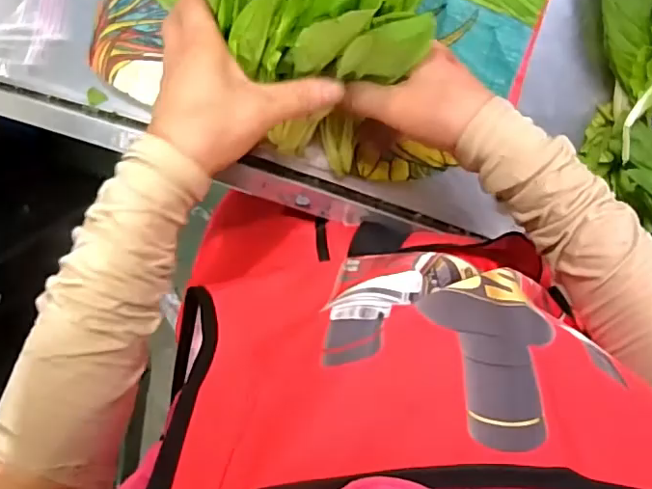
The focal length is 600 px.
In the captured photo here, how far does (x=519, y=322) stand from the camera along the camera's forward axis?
22.1 cm

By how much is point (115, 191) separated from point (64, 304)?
67 millimetres

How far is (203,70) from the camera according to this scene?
32.3 centimetres

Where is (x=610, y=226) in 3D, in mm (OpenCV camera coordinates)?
(158, -12, 304)

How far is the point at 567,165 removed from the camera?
12.37 inches

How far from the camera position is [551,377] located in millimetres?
194

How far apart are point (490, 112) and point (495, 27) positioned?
138mm

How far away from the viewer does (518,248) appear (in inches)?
16.09

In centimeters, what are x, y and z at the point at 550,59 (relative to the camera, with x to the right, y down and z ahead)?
(17.6, -14.7, 42.7)

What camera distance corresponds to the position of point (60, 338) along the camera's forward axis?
287mm

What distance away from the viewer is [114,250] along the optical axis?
29.7cm

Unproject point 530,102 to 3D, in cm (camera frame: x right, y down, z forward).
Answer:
(15.8, -11.1, 43.3)

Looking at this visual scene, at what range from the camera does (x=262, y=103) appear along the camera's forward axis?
33.0 centimetres

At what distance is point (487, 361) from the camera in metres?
0.20
